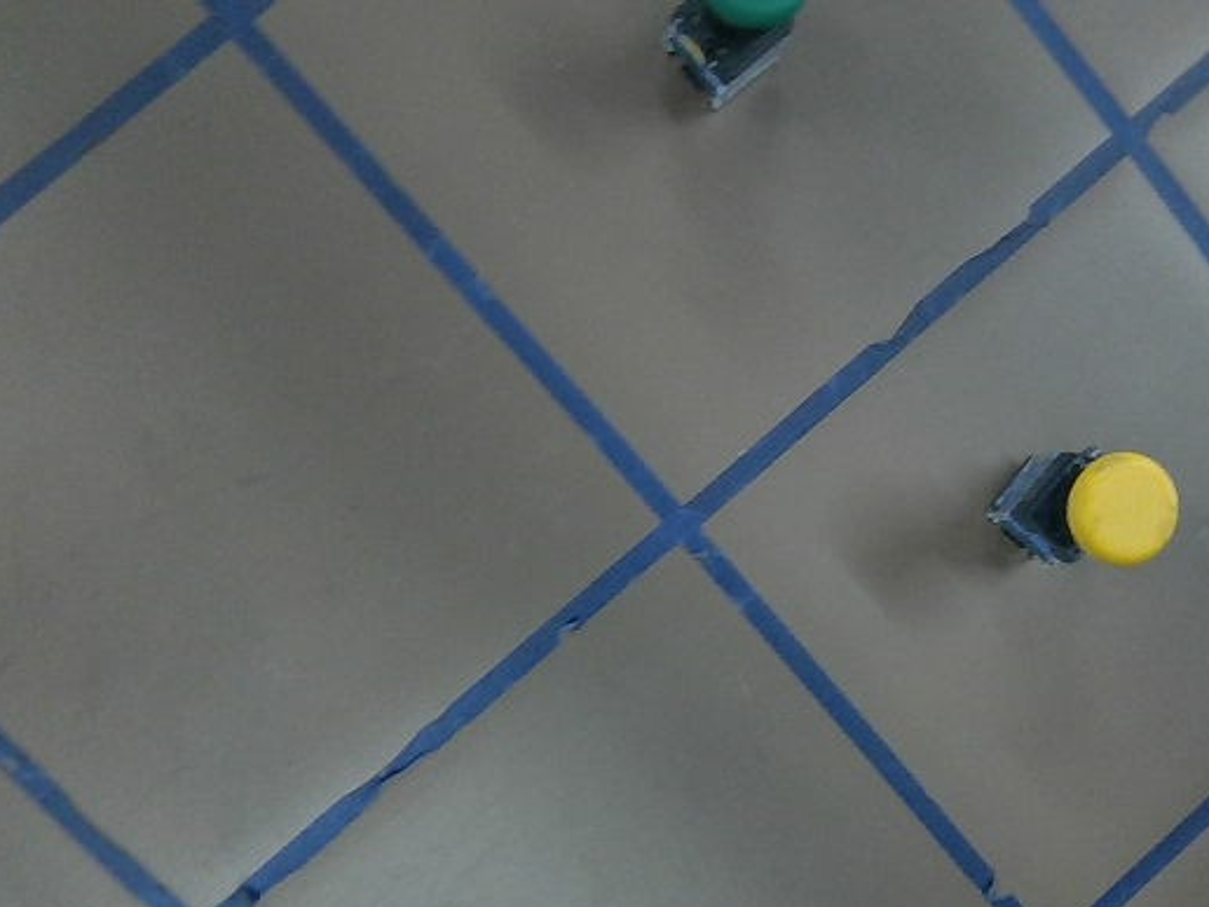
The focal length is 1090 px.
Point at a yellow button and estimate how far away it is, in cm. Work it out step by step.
Position in the image: (1125, 502)
Opposite edges: (1122, 453), (1122, 565)
Apparent size = 565 − 453 = 112 px
True size ≈ 3.8 cm
Depth = focal length × true size ÷ apparent size = 1090 × 3.8 ÷ 112 = 37.0 cm
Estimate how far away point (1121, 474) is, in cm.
36.3
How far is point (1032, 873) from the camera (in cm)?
45.5
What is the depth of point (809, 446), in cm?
42.7
